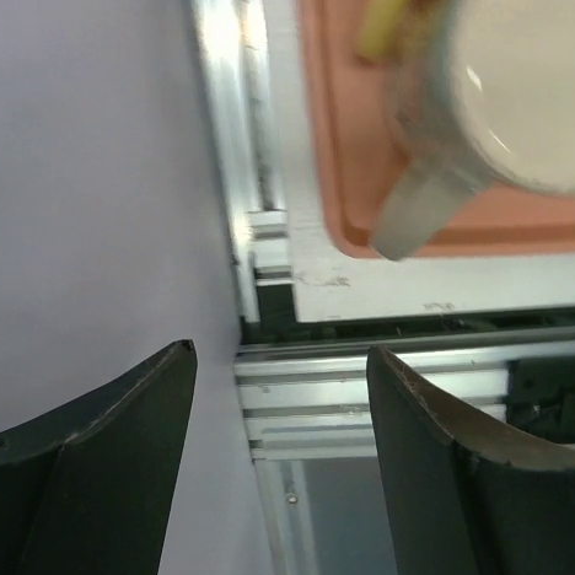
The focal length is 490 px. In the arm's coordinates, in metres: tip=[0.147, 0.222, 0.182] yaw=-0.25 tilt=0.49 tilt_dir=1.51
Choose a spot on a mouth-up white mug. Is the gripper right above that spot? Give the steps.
Mouth-up white mug: pixel (547, 97)
Going straight down, the gripper lands at: (318, 221)
Offset right in the picture ≈ 0.071 m
Offset up in the picture ≈ 0.074 m
Picture right, in the arm's axes = (cos(yaw), sin(yaw)) = (cos(-0.25), sin(-0.25)) = (0.969, -0.247)
Picture up, in the arm's axes = (-sin(yaw), cos(yaw)) = (0.247, 0.969)
Move = offset right × picture right + offset up × picture up = 0.071 × (0.969, -0.247) + 0.074 × (0.247, 0.969) = (0.087, 0.054) m
Target = tip + move = (0.147, 0.222) + (0.087, 0.054) = (0.234, 0.276) m
Length of the move = √(0.087² + 0.054²) = 0.102 m
Lined up (within 0.02 m)? 0.102 ≥ 0.02, so no
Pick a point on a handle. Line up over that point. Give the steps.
Handle: pixel (438, 183)
Going straight down, the gripper lands at: (318, 221)
Offset right in the picture ≈ 0.053 m
Offset up in the picture ≈ 0.043 m
Picture right, in the arm's axes = (cos(yaw), sin(yaw)) = (cos(-0.25), sin(-0.25)) = (0.969, -0.247)
Picture up, in the arm's axes = (-sin(yaw), cos(yaw)) = (0.247, 0.969)
Move = offset right × picture right + offset up × picture up = 0.053 × (0.969, -0.247) + 0.043 × (0.247, 0.969) = (0.062, 0.029) m
Target = tip + move = (0.147, 0.222) + (0.062, 0.029) = (0.209, 0.251) m
Length of the move = √(0.062² + 0.029²) = 0.068 m
Lined up before moving (within 0.02 m)? 0.068 ≥ 0.02, so no
